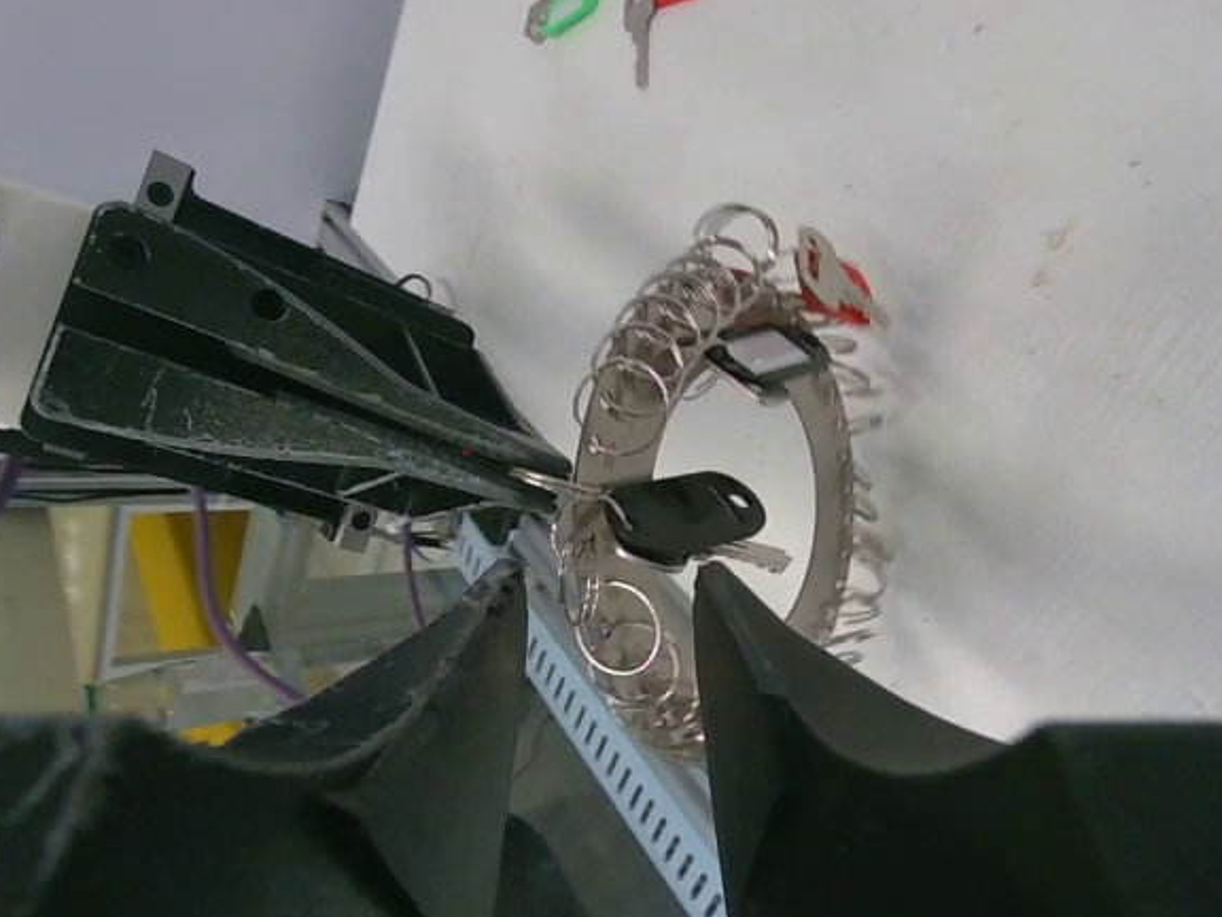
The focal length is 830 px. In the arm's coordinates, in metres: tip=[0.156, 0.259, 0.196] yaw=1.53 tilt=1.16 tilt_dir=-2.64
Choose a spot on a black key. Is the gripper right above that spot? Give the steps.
Black key: at (669, 521)
Where the gripper would land: (1042, 542)
Offset right in the image ≈ -0.023 m
Offset up in the image ≈ 0.009 m
Image right, in the arm's axes = (cos(yaw), sin(yaw)) = (cos(1.53), sin(1.53)) = (0.041, 0.999)
Image up, in the arm's axes = (-sin(yaw), cos(yaw)) = (-0.999, 0.041)
Move = offset right × image right + offset up × image up = -0.023 × (0.041, 0.999) + 0.009 × (-0.999, 0.041) = (-0.010, -0.023) m
Goal = tip + move = (0.156, 0.259) + (-0.010, -0.023) = (0.146, 0.236) m
Length of the move = √((-0.010)² + (-0.023)²) = 0.025 m
Lined up (within 0.02 m)? 0.025 ≥ 0.02, so no
